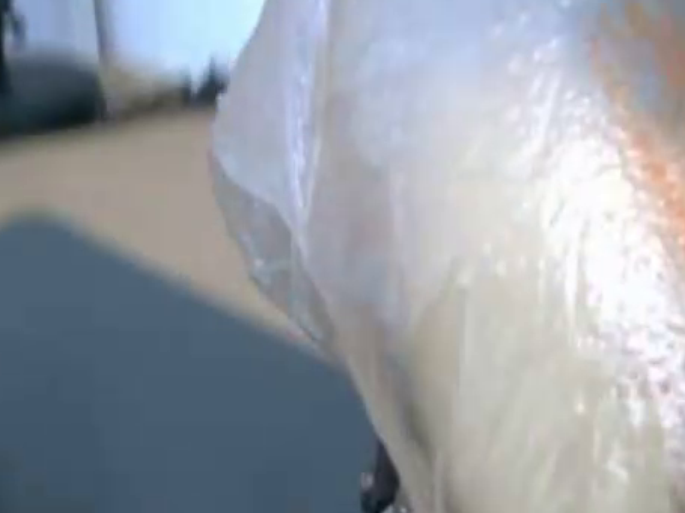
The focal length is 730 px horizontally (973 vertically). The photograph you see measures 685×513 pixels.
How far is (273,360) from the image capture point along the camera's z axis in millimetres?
423

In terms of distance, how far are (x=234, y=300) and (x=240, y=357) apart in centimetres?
5.2

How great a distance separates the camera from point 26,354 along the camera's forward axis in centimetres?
43.3

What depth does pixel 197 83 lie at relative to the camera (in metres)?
0.79

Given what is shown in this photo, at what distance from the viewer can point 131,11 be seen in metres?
0.89

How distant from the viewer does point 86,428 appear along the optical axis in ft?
1.26

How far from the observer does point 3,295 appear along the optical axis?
481 millimetres

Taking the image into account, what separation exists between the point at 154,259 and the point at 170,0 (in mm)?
394

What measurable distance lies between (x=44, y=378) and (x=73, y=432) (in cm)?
4.6

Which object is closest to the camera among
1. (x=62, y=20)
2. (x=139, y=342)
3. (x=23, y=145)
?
(x=139, y=342)

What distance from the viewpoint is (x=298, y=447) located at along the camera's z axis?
1.204 feet

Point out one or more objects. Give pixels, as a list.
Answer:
- knotted bag [578,297]

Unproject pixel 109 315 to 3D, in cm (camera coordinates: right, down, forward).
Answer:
(-13.6, 2.8, 46.2)

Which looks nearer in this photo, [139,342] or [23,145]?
[139,342]

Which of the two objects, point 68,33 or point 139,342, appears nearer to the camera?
point 139,342

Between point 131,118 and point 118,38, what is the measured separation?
0.695 ft

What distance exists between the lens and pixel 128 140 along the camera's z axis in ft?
2.24

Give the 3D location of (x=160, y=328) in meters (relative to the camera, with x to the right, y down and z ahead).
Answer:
(-0.104, 0.033, 0.450)
